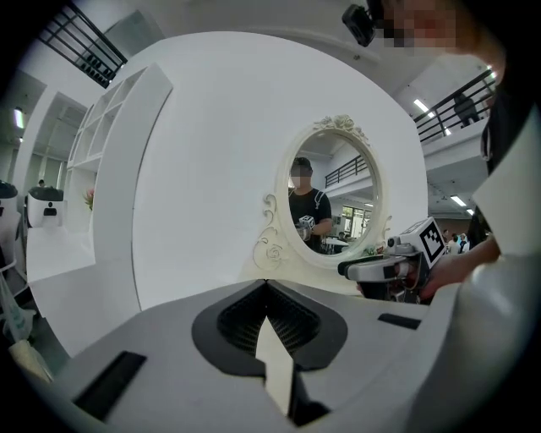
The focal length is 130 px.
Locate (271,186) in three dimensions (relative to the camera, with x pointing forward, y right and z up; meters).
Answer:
(0.487, 0.012, 0.118)

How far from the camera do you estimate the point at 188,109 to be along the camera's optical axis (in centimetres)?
51.2

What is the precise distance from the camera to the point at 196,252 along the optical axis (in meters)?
0.510

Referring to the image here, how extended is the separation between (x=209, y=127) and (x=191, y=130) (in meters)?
0.102

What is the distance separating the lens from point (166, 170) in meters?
0.517

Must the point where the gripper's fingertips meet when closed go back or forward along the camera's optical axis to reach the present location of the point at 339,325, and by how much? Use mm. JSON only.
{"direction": "back", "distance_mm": 69}

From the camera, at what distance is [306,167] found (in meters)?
0.514

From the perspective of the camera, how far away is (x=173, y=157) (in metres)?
0.515

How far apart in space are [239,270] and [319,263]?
1.083 feet

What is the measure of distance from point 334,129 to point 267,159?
341mm

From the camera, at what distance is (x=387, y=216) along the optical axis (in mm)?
476

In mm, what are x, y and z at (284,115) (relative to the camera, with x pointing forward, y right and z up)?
(489, 72, 462)

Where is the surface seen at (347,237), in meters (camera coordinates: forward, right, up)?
(0.517, 0.351, -0.091)

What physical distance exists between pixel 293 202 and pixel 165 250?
649 mm

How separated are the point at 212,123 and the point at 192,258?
64.6 cm

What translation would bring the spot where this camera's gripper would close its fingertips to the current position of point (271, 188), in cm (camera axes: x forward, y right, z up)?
(37.7, 0.4, 16.5)

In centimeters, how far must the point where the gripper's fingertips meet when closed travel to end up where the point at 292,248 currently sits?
38.9

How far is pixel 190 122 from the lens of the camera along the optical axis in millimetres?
512

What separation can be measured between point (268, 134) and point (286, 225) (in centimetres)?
39.6

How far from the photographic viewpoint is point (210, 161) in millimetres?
508

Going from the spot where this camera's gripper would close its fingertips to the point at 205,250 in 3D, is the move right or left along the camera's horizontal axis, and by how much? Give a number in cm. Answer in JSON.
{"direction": "left", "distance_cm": 27.8}

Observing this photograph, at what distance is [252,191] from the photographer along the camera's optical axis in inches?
19.58
